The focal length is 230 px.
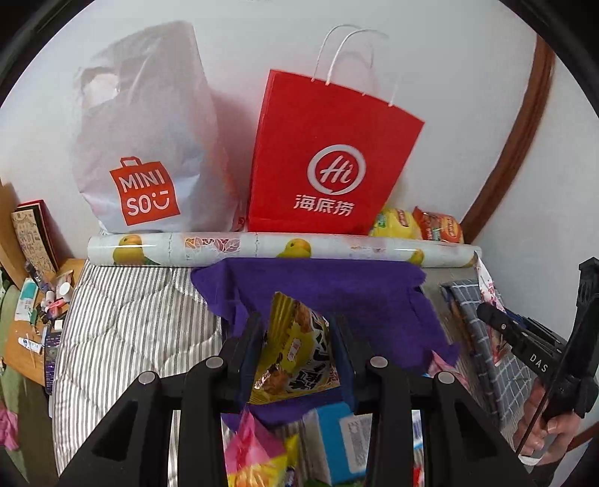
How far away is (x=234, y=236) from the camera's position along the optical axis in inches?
12.24

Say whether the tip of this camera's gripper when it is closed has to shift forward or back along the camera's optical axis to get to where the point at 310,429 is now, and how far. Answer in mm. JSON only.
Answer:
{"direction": "forward", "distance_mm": 64}

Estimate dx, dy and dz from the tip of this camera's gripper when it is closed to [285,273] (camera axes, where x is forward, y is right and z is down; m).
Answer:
(0.208, -0.014, -0.015)

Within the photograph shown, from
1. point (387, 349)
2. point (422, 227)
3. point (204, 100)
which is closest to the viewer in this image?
point (204, 100)

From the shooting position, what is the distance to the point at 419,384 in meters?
0.065

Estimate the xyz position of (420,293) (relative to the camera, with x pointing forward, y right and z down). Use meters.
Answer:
(0.359, 0.219, 0.058)

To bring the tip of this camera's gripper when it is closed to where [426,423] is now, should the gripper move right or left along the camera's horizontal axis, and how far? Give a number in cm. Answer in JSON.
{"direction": "right", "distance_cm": 4.5}

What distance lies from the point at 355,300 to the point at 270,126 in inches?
11.11

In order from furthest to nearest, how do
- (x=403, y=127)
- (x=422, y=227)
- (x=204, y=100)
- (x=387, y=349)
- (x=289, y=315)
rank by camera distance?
(x=422, y=227) > (x=387, y=349) > (x=403, y=127) > (x=204, y=100) > (x=289, y=315)

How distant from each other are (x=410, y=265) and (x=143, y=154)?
454 mm

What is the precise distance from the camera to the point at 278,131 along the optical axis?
0.254 meters

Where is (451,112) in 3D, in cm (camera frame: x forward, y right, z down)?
(35.3, 35.8, -34.0)

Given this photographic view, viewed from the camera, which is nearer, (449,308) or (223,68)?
(223,68)

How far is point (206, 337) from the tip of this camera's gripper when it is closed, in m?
0.187

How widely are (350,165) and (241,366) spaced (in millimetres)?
303

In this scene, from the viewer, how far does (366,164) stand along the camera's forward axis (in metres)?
0.305

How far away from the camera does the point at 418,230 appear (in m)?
0.496

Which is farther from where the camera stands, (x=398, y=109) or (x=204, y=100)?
(x=398, y=109)

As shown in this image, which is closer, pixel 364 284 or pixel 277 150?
pixel 277 150

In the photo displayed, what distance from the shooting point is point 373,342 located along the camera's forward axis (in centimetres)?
31.0

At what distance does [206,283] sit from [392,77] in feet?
1.591

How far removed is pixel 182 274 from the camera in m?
0.317

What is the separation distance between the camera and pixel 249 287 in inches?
12.59

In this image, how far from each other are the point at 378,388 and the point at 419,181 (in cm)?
57.3

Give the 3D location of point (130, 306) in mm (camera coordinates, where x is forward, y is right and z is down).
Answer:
(257, -232, 65)

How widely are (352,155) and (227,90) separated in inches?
9.25

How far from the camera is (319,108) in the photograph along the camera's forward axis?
23.5cm
